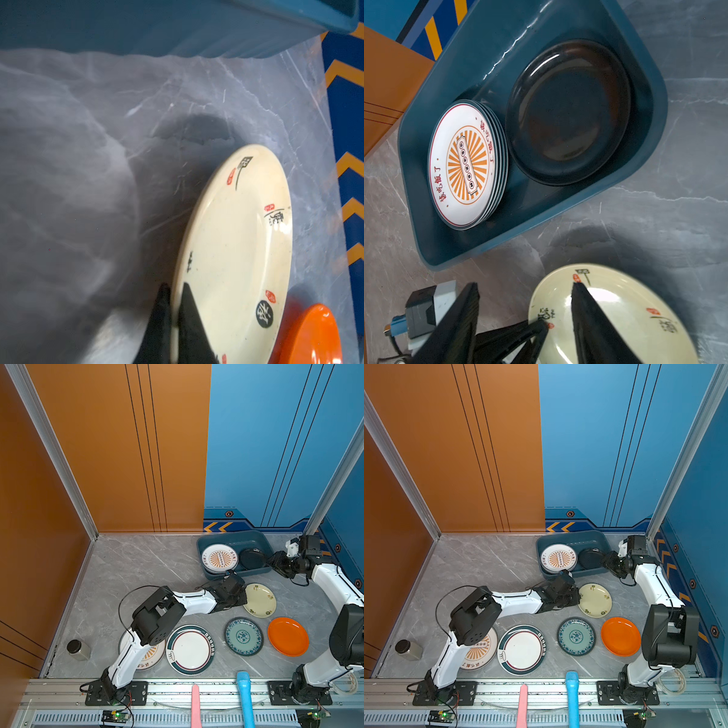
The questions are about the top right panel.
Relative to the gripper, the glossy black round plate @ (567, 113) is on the right.
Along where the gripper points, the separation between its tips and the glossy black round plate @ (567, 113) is 170 mm.
